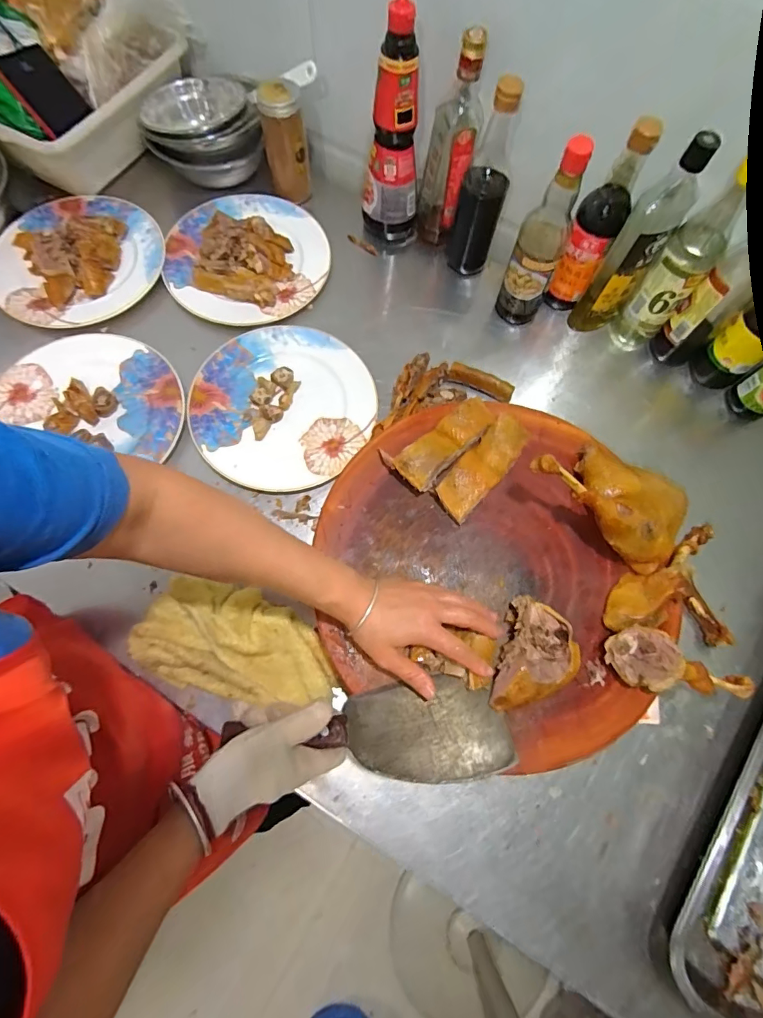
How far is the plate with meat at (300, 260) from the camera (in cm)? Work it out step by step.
Edge pixels: (165, 260), (332, 260)
Physical span ≈ 25.8 cm
Span in pixels = 332 - 165 = 167 px
Focal length ≈ 440 px
Depth = focal length · physical span / span in pixels = 440 · 25.8 / 167 = 68.0 cm
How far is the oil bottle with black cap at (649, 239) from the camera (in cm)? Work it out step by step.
Edge pixels: (715, 131), (575, 331)
Physical span ≈ 32.2 cm
Span in pixels = √((715 - 575)² + (331 - 131)²) = 244 px
Depth = focal length · physical span / span in pixels = 440 · 32.2 / 244 = 58.1 cm
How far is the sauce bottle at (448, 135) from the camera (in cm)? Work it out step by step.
Edge pixels: (482, 26), (427, 242)
Physical span ≈ 30.8 cm
Span in pixels = √((482 - 427)² + (242 - 26)²) = 223 px
Depth = focal length · physical span / span in pixels = 440 · 30.8 / 223 = 60.8 cm
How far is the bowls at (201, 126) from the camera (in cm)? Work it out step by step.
Edge pixels: (141, 131), (262, 131)
Physical span ≈ 19.7 cm
Span in pixels = 262 - 141 = 121 px
Depth = focal length · physical span / span in pixels = 440 · 19.7 / 121 = 71.6 cm
